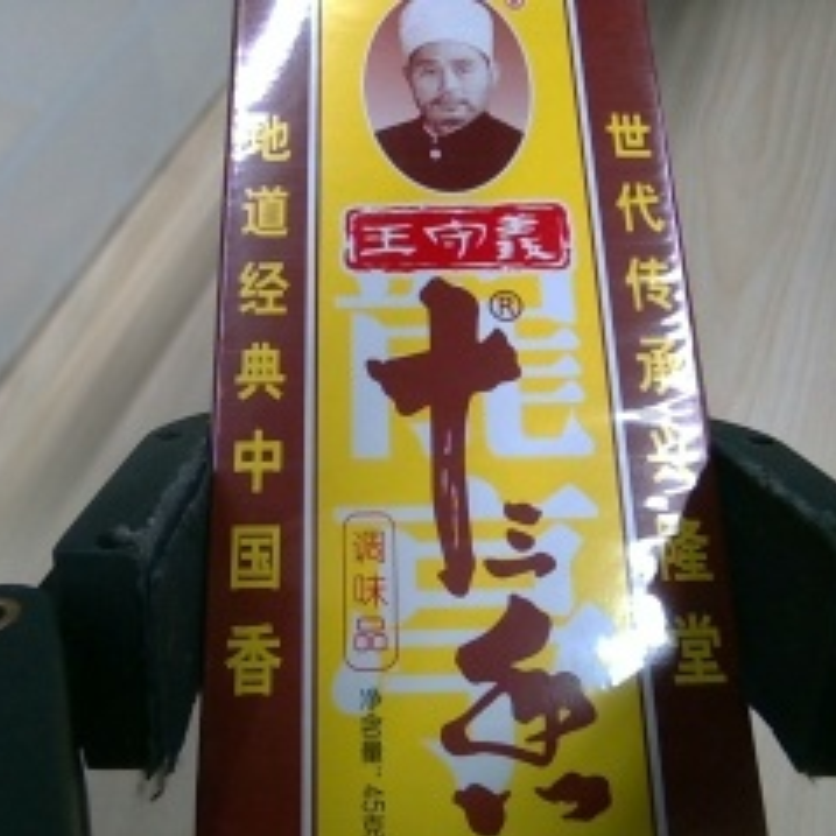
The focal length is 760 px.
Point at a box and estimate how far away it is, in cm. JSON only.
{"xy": [473, 673], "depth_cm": 7.4}
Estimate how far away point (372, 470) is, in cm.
8.0
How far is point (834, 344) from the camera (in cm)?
19.7
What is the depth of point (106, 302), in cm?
19.1
